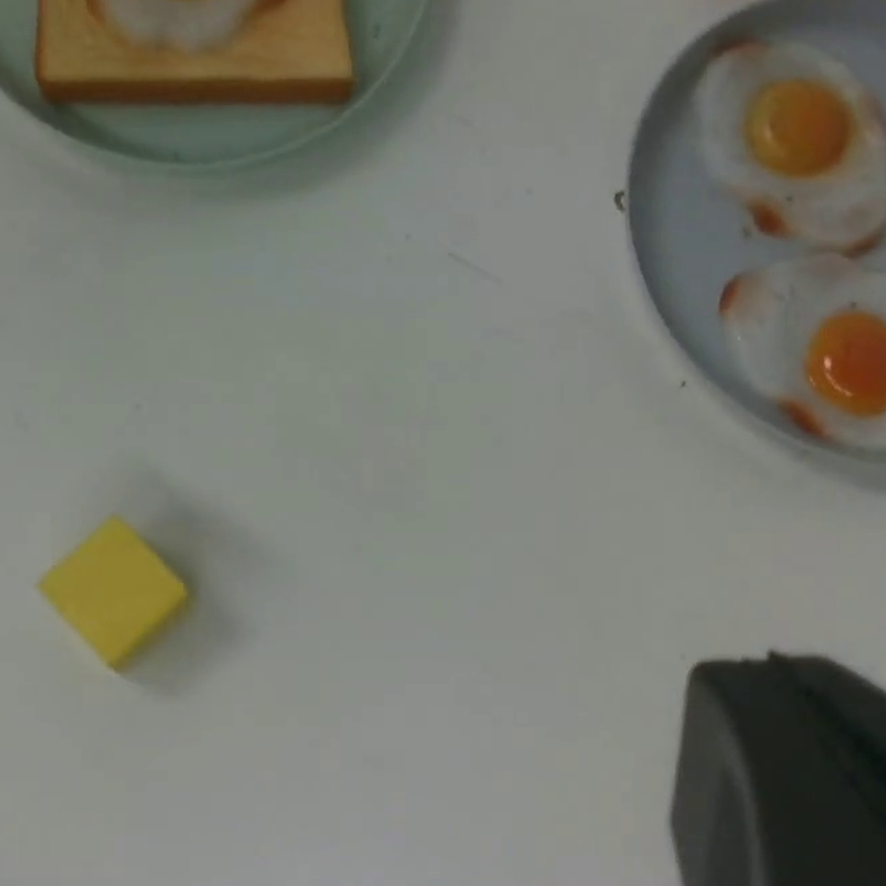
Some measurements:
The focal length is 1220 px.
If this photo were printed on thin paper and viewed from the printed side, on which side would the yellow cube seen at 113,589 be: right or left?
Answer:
left
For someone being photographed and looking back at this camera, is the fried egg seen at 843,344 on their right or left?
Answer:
left
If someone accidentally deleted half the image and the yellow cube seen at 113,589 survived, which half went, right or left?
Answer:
right
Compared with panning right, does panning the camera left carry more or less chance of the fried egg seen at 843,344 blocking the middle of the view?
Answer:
less
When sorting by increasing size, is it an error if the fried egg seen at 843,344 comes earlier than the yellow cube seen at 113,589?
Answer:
yes
